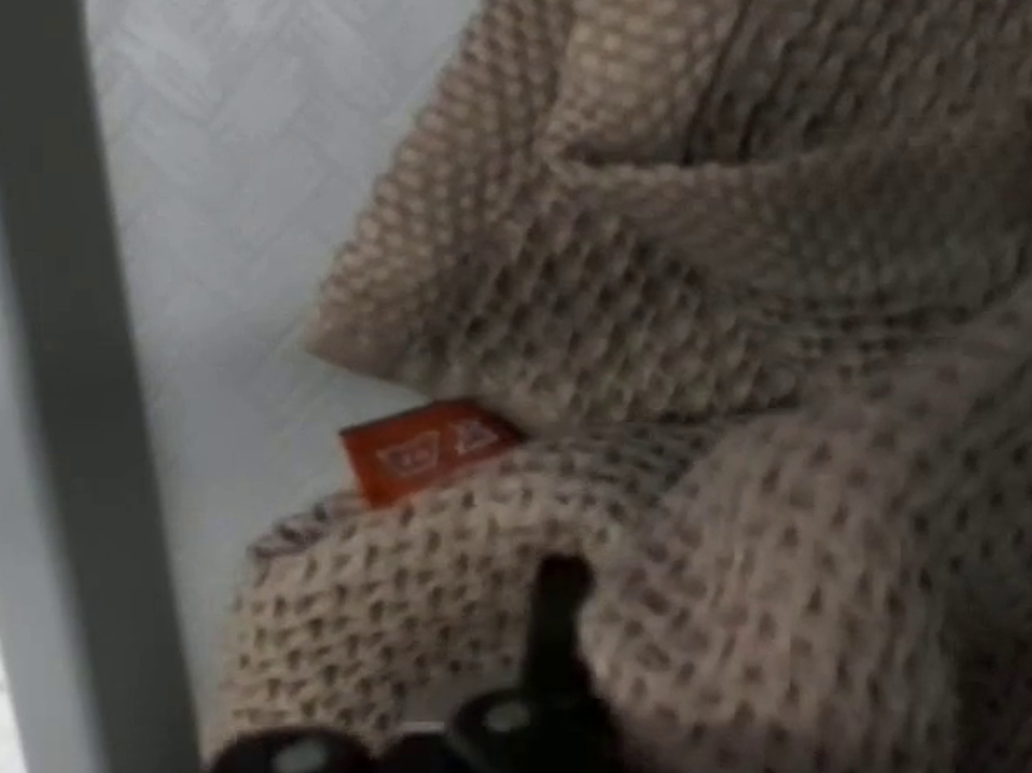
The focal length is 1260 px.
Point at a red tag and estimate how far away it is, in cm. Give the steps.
Position in the image: (443, 436)
Edge pixels: (355, 472), (496, 415)
Span in the image = sqrt((496 - 355)^2 + (472 - 415)^2) = 152 px
Physical span: about 2.2 cm
Depth = focal length * physical span / span in the image = 1260 * 2.2 / 152 = 18.2 cm
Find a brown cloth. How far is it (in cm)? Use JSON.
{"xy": [927, 185], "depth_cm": 15.5}
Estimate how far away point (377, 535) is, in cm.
15.9
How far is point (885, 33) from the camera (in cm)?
15.1
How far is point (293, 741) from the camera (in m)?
0.115
